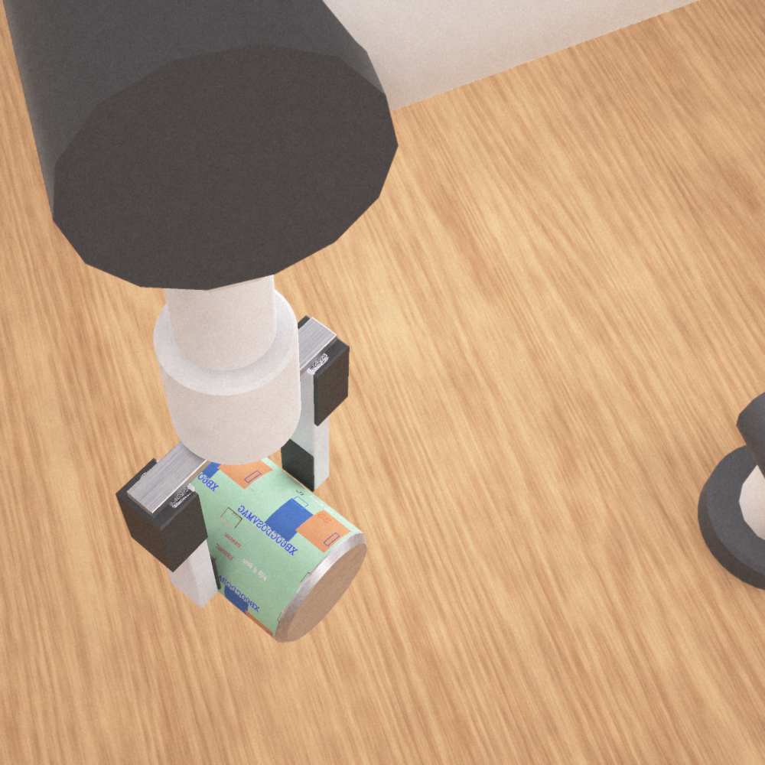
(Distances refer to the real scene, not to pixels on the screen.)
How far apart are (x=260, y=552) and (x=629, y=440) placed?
499 mm

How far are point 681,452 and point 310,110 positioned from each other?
2.515 ft

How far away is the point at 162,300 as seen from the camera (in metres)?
1.05

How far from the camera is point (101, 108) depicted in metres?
0.27

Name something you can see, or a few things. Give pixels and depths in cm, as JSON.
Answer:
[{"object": "can", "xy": [276, 546], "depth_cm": 58.8}]

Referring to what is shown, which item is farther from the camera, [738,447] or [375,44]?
[738,447]

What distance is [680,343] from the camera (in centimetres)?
105.3

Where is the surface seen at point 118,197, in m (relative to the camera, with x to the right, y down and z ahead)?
(-0.070, -0.049, 0.299)

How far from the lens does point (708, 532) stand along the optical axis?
0.94 m

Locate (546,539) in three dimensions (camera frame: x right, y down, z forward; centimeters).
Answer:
(13.8, 13.2, 94.9)

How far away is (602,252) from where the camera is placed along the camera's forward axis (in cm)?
110.2

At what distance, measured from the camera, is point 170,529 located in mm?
497

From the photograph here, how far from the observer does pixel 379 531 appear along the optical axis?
0.95 meters

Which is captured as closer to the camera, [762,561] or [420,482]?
[762,561]

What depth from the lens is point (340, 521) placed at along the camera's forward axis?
24.00 inches

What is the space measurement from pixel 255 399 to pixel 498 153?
2.515ft

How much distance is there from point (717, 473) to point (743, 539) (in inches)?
2.37

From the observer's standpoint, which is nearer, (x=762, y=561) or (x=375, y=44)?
(x=375, y=44)
